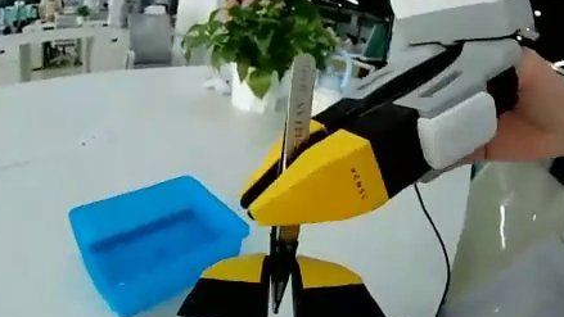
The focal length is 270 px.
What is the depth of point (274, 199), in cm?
9.0
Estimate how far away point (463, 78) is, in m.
0.087
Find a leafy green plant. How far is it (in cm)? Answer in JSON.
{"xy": [261, 36], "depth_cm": 60.3}
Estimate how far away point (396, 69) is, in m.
0.132
